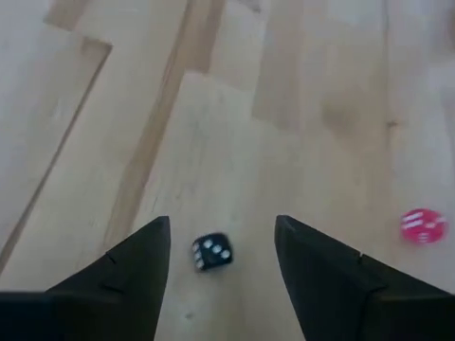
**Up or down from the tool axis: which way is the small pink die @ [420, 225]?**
down

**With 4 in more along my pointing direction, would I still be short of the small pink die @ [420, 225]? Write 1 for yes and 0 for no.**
0

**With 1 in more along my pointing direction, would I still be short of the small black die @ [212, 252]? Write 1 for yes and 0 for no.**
0

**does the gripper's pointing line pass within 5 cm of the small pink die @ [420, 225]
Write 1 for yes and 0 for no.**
0

